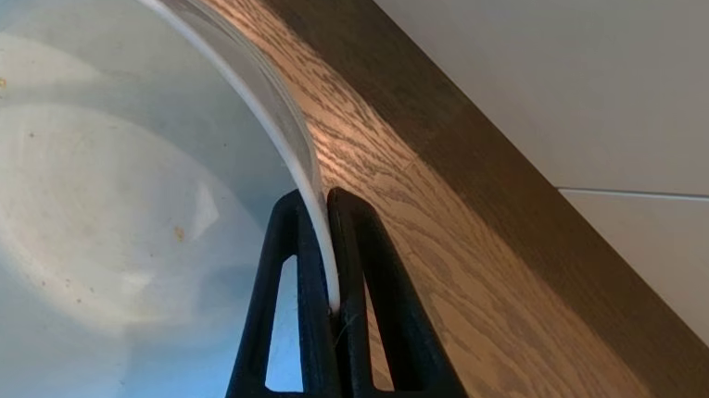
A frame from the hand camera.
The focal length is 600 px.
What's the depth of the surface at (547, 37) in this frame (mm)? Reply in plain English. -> The estimated depth of the surface at (547, 37) from the camera is 404 mm.
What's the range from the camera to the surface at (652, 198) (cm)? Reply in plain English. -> Along the camera's viewing axis, the surface at (652, 198) is 47.8 cm out.
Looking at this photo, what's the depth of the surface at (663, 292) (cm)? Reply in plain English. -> The camera is separated from the surface at (663, 292) by 61.7 cm.
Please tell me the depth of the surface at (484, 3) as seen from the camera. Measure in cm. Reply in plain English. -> Measured from the camera, the surface at (484, 3) is 42.7 cm away.
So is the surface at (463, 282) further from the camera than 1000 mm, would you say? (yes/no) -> no
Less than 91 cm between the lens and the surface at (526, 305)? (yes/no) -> yes
